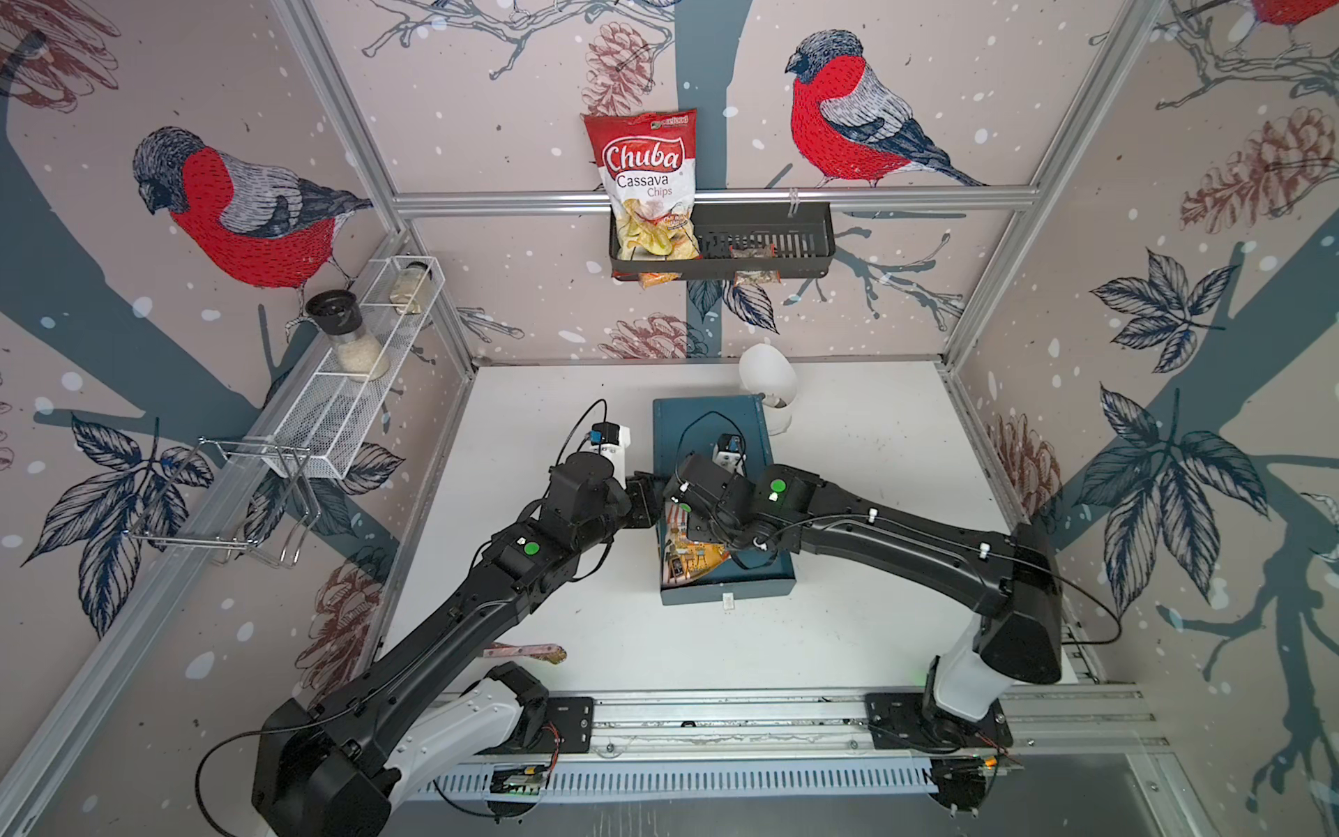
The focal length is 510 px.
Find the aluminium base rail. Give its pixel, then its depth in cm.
(801, 715), 75.7 cm
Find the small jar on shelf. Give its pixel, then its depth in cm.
(406, 297), 84.3 cm
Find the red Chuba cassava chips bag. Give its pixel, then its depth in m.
(648, 157), 0.822 m
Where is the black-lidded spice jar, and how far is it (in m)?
(360, 356), 0.741 m
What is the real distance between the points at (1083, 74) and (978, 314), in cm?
47.3
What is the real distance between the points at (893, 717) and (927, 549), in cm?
44.2
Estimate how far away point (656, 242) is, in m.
0.869
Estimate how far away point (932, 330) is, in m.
1.230
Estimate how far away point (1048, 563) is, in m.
0.442
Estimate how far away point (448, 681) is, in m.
0.462
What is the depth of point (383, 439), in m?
0.952
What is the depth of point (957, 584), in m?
0.440
